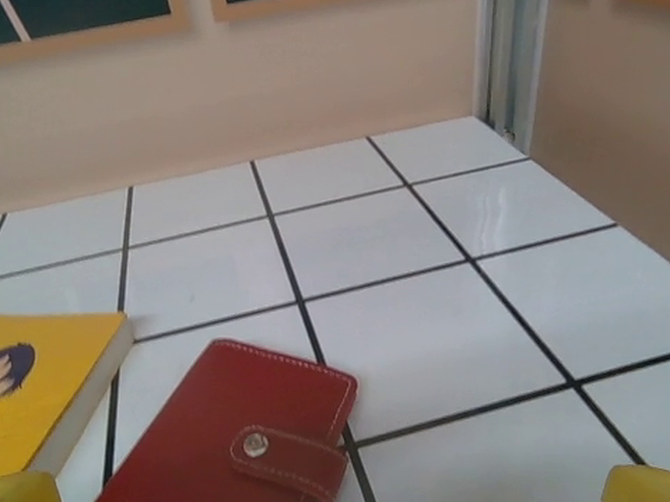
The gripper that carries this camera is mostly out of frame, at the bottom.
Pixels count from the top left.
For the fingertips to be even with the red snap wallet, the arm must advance 8.8 centimeters.
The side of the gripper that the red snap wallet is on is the left.
